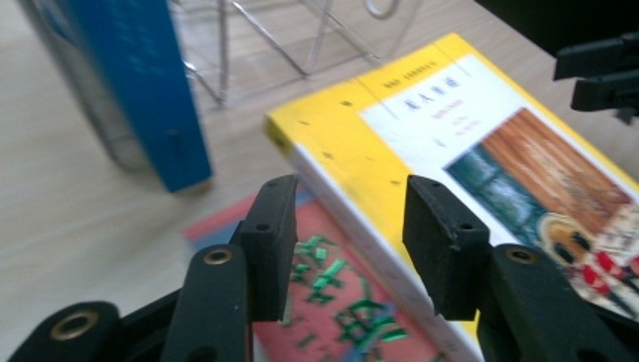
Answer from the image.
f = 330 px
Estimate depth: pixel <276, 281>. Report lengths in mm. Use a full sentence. The distance between the camera and pixel <276, 281> comes out to 76 mm.
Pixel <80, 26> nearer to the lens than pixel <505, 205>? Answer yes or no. Yes
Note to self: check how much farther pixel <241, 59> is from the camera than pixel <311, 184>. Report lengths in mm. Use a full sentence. The additional distance from the camera to pixel <241, 59>, beyond pixel <311, 184>, is 122 mm.
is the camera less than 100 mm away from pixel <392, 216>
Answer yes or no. No
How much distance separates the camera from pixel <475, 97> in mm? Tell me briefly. The distance from the camera to pixel <475, 97> is 185 mm.
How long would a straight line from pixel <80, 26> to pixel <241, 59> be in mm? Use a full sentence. Measured point to point, pixel <80, 26> and pixel <241, 59> are 181 mm apart.
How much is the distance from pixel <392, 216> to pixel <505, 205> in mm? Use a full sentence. The segment joining pixel <392, 216> and pixel <505, 205> has a length of 59 mm.
